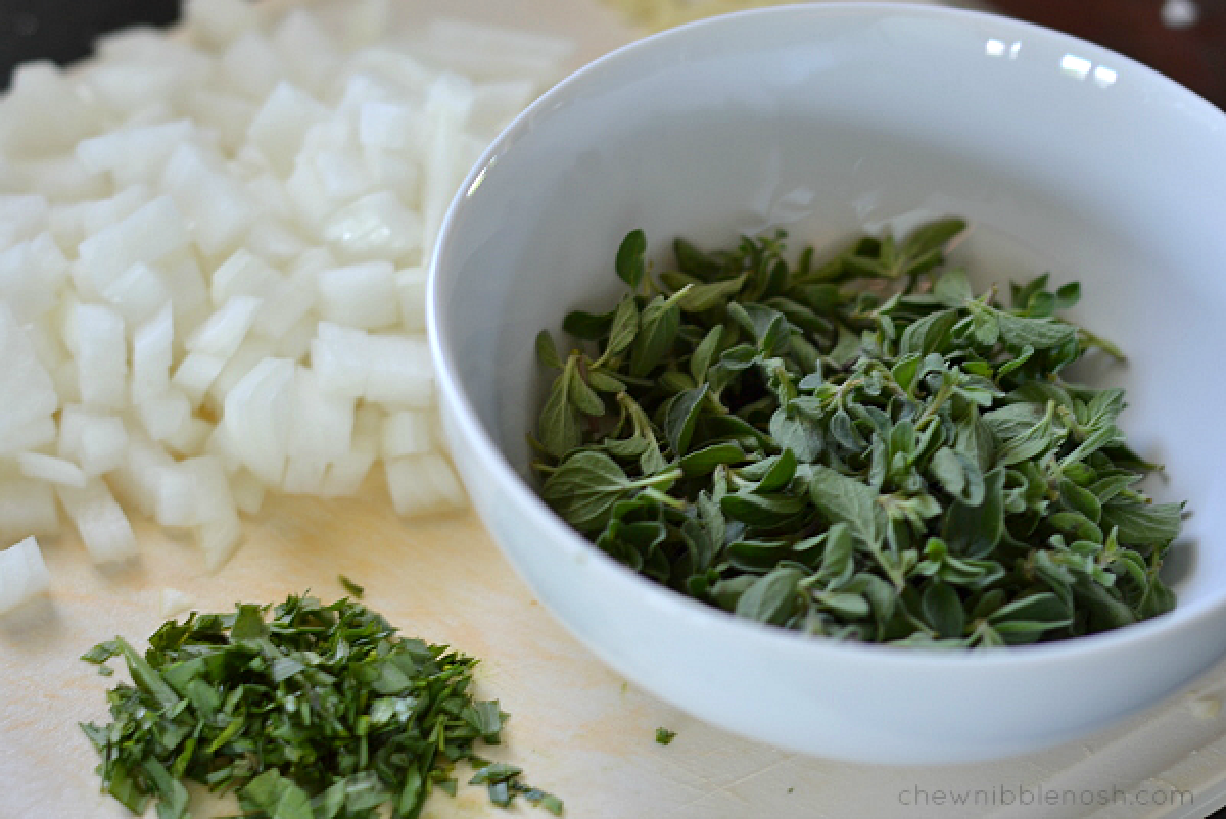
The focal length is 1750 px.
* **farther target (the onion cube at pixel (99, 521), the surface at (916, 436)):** The onion cube at pixel (99, 521)
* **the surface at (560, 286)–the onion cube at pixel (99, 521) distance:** 75 mm
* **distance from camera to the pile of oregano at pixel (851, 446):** 220 mm
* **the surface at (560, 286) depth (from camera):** 244 mm
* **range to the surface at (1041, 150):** 252 mm
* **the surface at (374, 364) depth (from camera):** 262 mm
